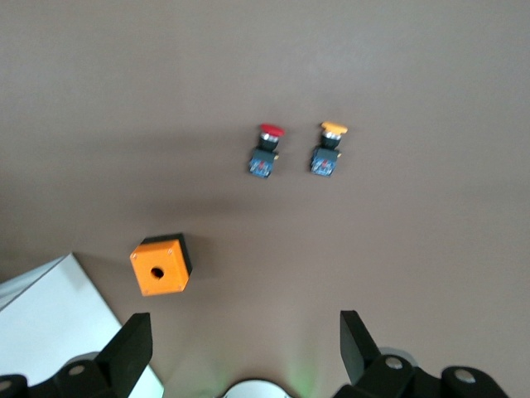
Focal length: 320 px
Q: Using the red-capped button as the anchor, say whether the orange box at (161,263) is right or left of it in the image.
A: left
Q: When the orange box at (161,263) is moved to the red-capped button, is the motion up or down in the image?
A: up
Q: Moving forward 9 in, would the gripper's fingertips stop short of the orange box at (161,263)?
A: yes
